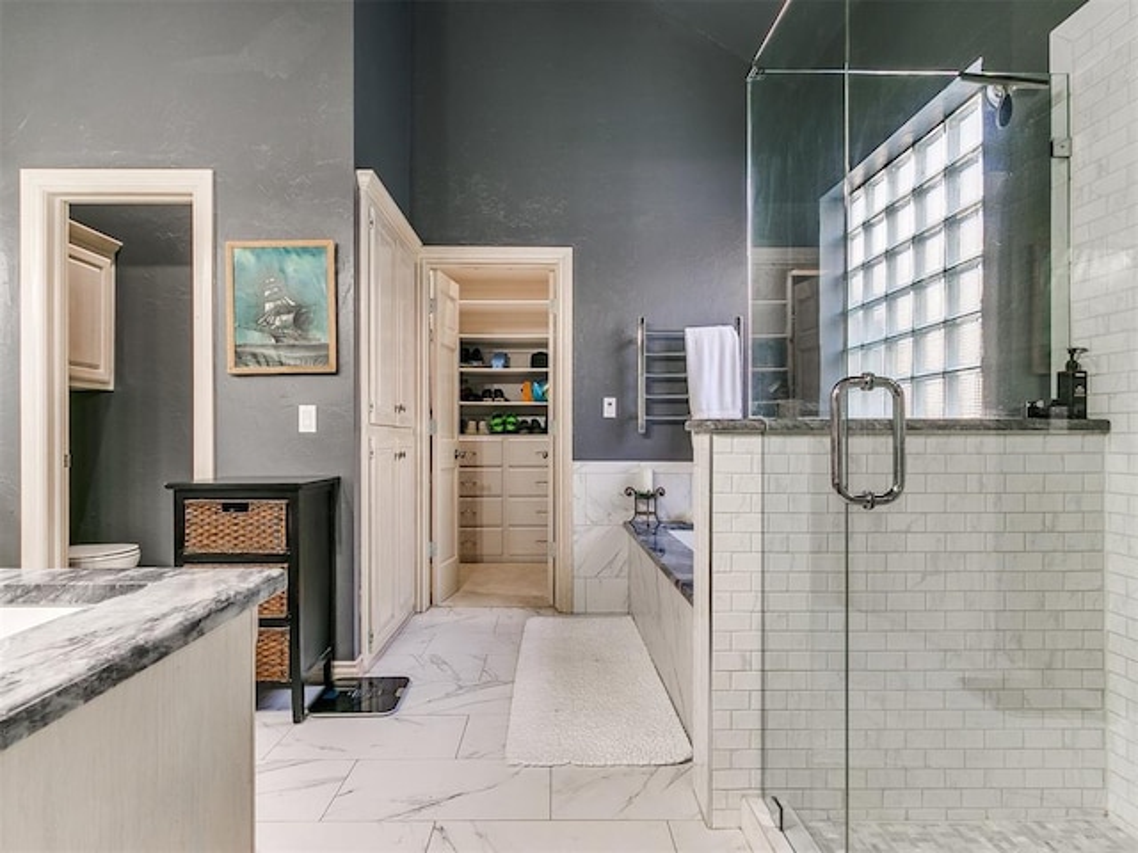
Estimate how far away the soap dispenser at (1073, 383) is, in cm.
157.2
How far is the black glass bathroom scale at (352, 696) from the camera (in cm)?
232.6
